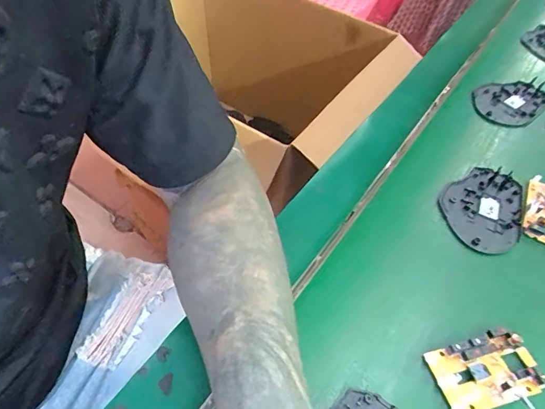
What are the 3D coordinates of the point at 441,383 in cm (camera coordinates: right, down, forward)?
(11.9, 12.6, 29.5)

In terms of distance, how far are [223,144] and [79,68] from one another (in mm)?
113

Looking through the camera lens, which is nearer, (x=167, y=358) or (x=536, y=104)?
(x=167, y=358)

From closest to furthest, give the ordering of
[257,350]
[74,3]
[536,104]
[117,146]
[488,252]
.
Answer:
[74,3], [257,350], [117,146], [488,252], [536,104]

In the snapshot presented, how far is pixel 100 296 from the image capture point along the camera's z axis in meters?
0.448

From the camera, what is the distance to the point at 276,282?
10.51 inches

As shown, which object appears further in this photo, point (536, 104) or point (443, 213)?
point (536, 104)

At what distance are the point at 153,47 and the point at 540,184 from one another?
40.5cm

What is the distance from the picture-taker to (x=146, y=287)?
1.560 ft

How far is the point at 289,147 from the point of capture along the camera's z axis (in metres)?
0.594

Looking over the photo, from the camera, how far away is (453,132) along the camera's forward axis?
1.699 ft

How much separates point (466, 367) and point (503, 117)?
1.112 feet

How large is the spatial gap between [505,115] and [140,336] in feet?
1.677

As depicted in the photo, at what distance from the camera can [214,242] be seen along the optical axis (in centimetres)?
26.7

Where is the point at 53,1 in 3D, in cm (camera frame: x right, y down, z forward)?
(-10.4, -9.6, 18.7)

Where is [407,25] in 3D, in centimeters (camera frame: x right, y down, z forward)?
(60.3, -80.6, 186.6)

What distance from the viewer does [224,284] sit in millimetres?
252

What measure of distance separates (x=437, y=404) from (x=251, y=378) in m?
0.150

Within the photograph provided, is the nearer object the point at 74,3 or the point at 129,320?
the point at 74,3

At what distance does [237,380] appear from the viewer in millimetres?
216

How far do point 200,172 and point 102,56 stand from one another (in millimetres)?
104

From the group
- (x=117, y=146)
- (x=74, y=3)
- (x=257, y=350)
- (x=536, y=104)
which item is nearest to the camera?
(x=74, y=3)

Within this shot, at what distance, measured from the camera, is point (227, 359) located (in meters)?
0.228
